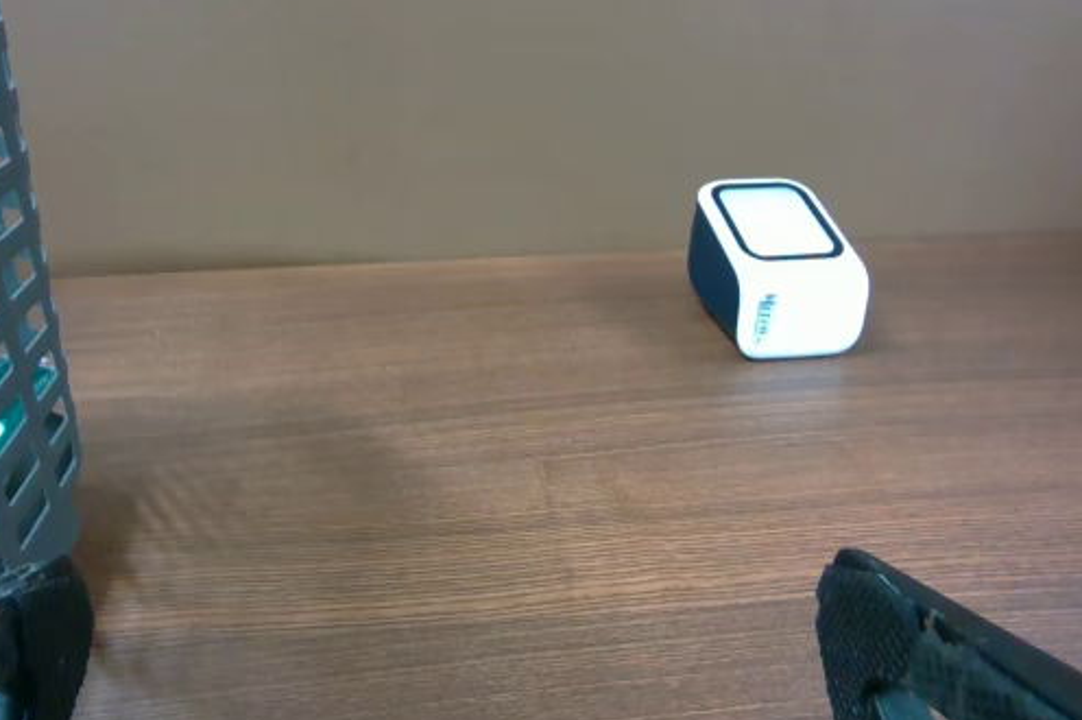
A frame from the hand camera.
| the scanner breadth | 12 cm |
